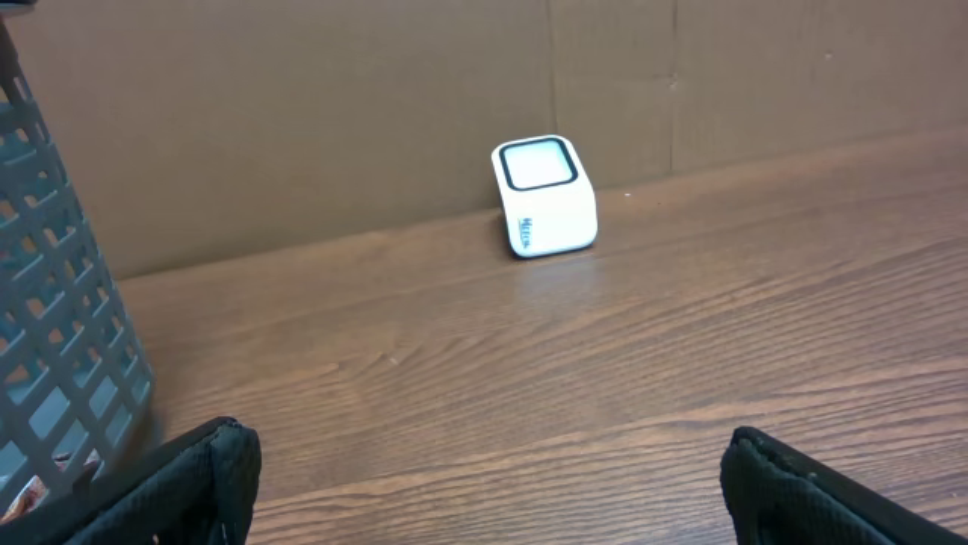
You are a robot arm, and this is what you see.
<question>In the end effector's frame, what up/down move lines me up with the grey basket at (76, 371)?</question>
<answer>92 mm down.</answer>
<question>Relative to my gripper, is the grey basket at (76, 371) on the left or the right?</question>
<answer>Left.</answer>
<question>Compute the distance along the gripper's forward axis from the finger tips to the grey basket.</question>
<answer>143 mm.</answer>
